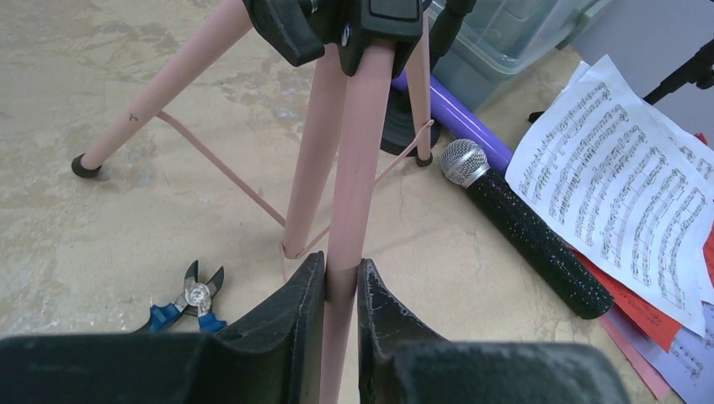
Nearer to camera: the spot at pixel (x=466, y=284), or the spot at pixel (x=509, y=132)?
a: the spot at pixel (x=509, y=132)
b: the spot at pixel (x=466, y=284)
b: the spot at pixel (x=466, y=284)
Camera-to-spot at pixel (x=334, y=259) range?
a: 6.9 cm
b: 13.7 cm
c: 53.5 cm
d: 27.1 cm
b: 13.7 cm
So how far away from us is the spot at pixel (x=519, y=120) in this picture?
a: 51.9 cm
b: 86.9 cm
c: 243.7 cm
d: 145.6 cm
a: 51.9 cm
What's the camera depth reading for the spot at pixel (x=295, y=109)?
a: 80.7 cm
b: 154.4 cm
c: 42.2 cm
c: 42.2 cm
